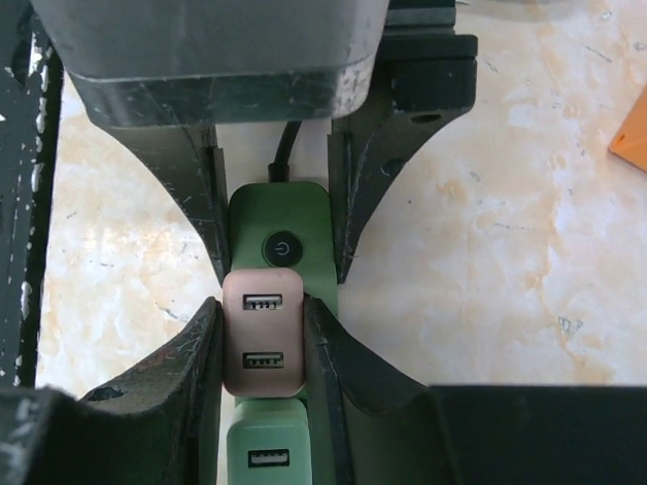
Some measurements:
the spot at pixel [393, 95] distance from lens (cm): 10.9
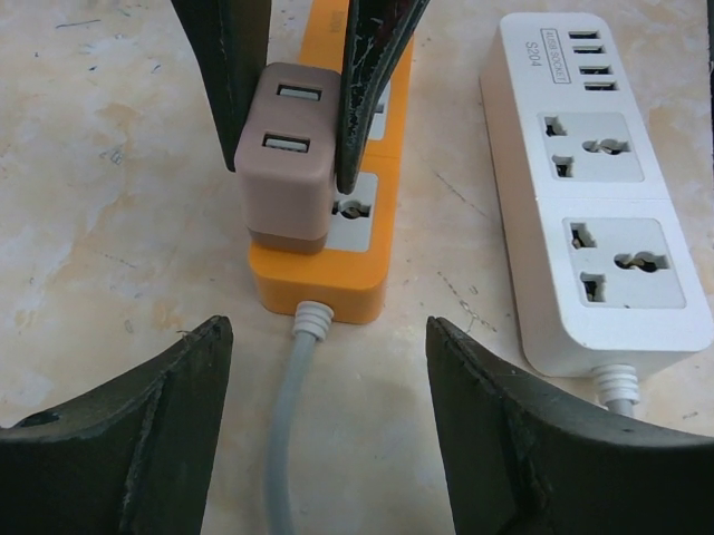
the spot at pixel [615, 123] distance from lens (cm): 19.3
